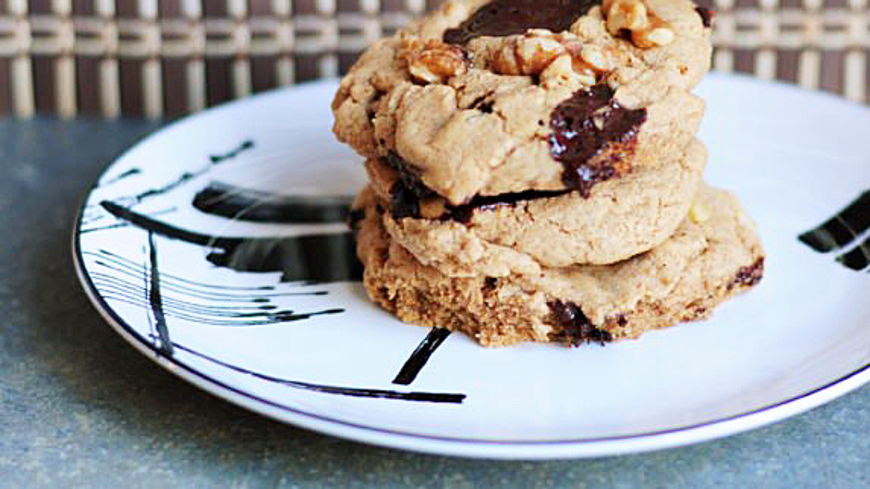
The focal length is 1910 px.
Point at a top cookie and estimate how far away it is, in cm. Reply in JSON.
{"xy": [530, 88], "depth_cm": 38.5}
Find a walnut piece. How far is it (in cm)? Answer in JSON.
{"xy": [553, 58], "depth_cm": 39.0}
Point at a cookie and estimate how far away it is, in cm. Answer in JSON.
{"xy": [574, 289], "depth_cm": 39.8}
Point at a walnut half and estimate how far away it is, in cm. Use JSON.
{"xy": [633, 17], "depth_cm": 40.6}
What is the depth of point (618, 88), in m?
0.39
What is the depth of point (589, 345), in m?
0.40
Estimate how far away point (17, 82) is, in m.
0.54
